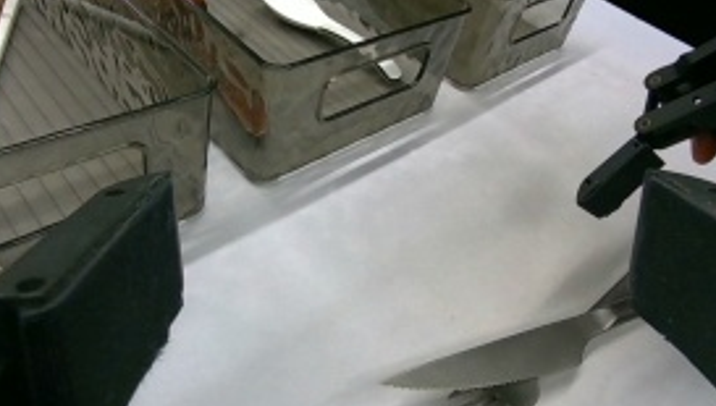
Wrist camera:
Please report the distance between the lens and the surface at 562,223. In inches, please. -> 13.1
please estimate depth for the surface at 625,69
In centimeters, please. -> 49.0
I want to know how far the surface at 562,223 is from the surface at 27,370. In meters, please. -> 0.311
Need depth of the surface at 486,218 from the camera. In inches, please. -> 12.8
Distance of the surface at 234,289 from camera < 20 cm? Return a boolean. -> false
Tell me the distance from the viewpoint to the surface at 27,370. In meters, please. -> 0.066
